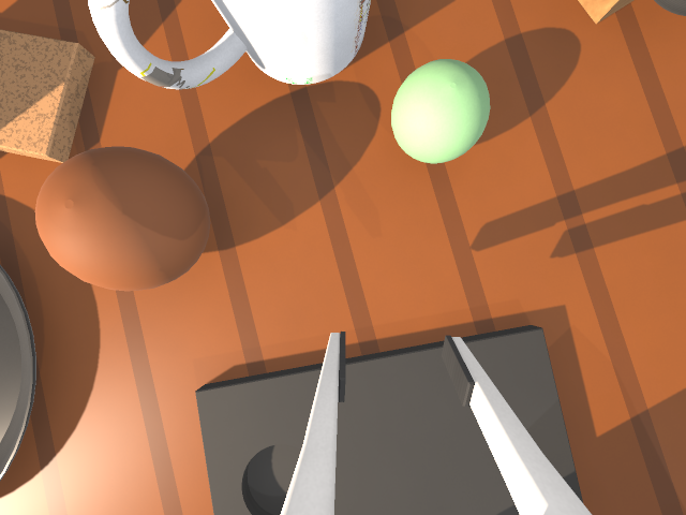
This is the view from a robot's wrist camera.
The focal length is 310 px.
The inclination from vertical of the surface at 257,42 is 7°.
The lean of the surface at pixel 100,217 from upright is 67°.
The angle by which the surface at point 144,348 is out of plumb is 90°.
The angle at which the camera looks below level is 86°.
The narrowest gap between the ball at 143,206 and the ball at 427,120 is 9 centimeters.
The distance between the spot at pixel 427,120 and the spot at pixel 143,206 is 11 centimeters.
